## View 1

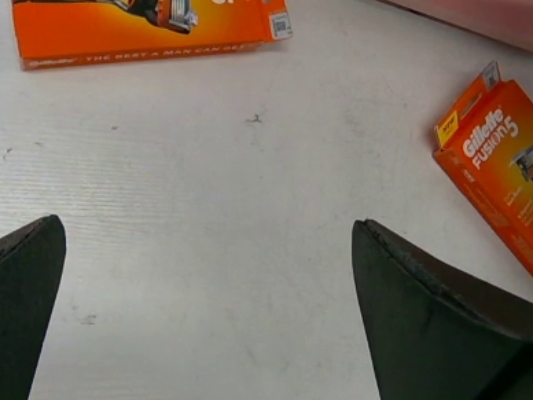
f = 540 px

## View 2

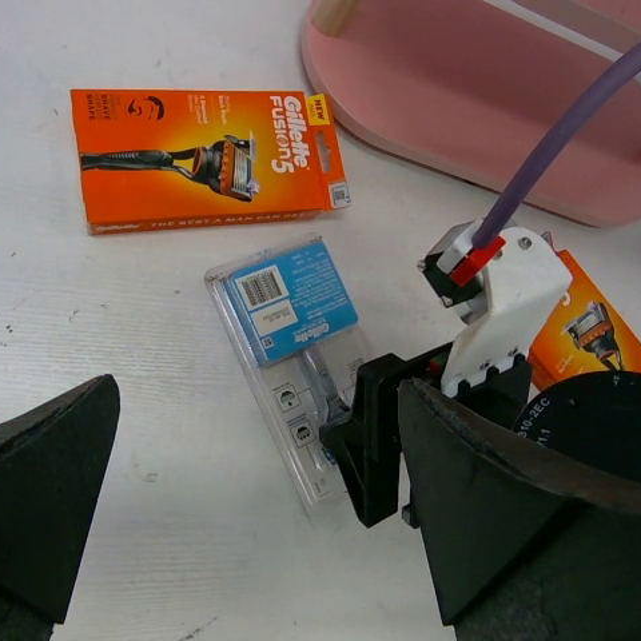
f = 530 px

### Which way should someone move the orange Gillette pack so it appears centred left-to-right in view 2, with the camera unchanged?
Right.

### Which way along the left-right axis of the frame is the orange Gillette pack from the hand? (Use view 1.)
Right.

